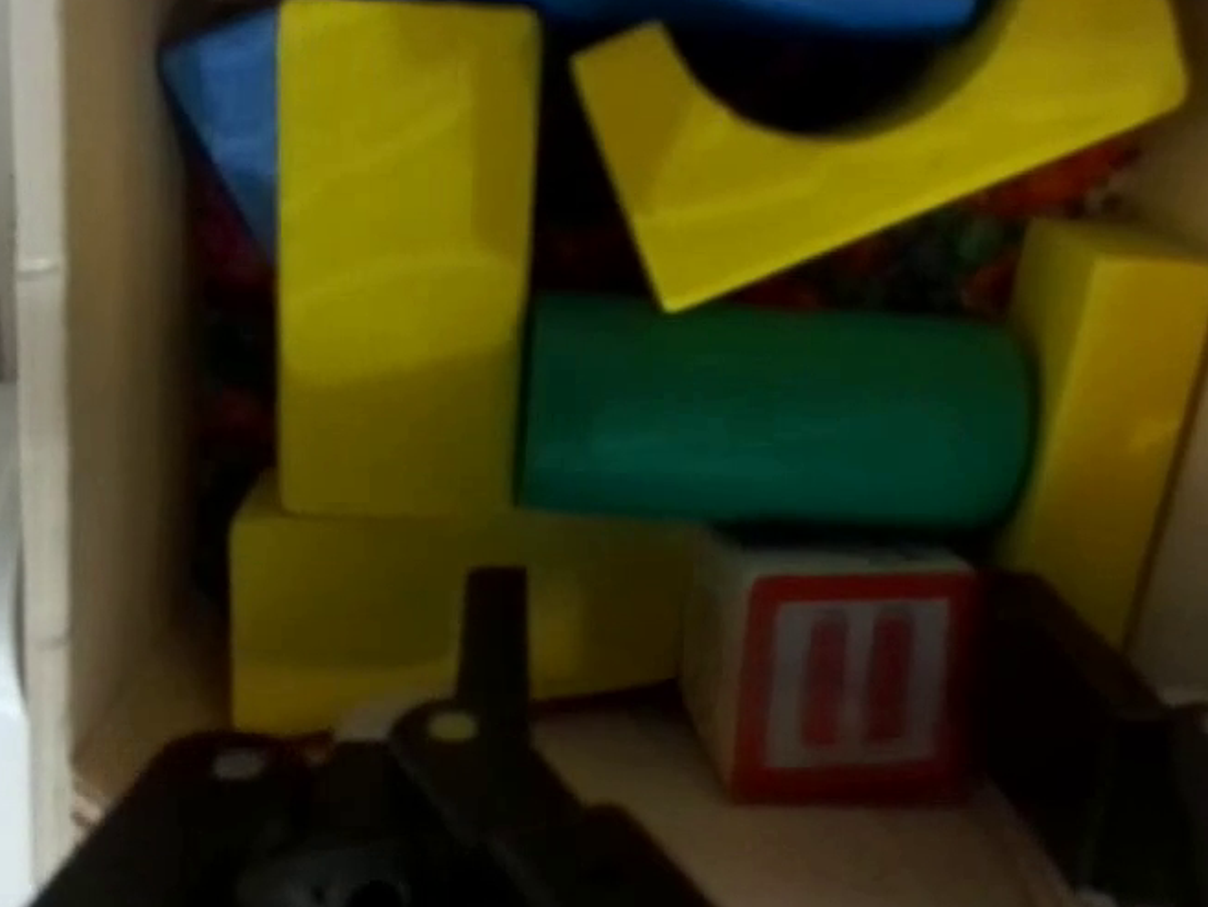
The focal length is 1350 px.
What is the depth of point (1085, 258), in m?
0.154
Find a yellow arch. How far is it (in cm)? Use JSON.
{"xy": [837, 199], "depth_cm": 14.6}
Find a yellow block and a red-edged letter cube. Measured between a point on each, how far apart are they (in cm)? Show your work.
Yellow block: at (409, 262), depth ≈ 14.9 cm
Red-edged letter cube: at (852, 683), depth ≈ 15.7 cm
Difference in the image plane ≈ 7.0 cm
Depth difference = 15.7 - 14.9 = 0.8 cm
Distance = sqrt(difference in the image plane^2 + depth difference^2) = sqrt(7.0^2 + 0.8^2) = 7.0 cm
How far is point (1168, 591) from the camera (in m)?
0.160
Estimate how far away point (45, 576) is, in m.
0.133
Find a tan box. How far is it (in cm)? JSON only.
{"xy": [45, 462], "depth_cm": 13.1}
